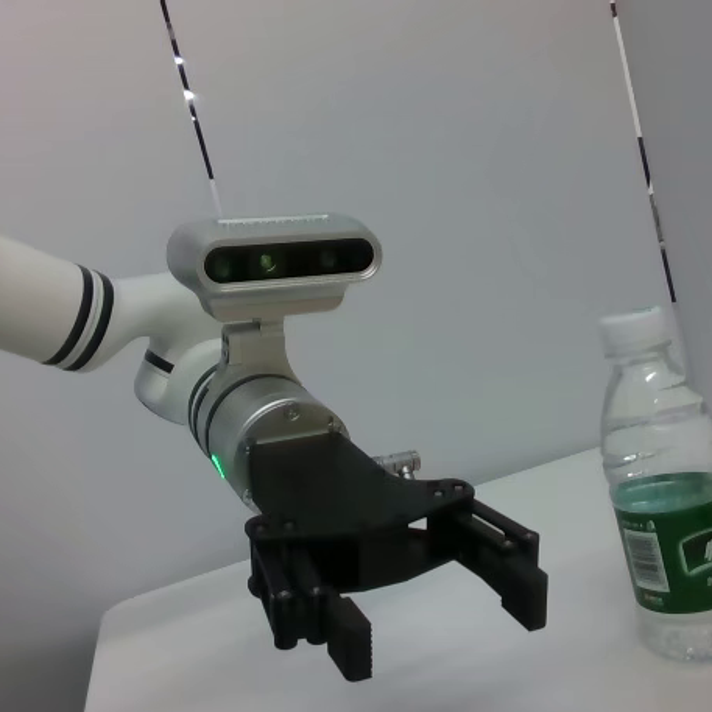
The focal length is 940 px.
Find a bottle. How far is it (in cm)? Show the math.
Position in the image: (678, 499)
Endpoints: (632, 312), (708, 659)
Size in pixels = √((708 - 632)² + (659 - 312)²) = 355 px
Real size ≈ 17.7 cm
Depth = focal length × real size / size in pixels = 940 × 17.7 / 355 = 46.9 cm
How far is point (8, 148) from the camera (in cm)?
81.2
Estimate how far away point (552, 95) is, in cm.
89.6
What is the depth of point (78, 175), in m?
0.826
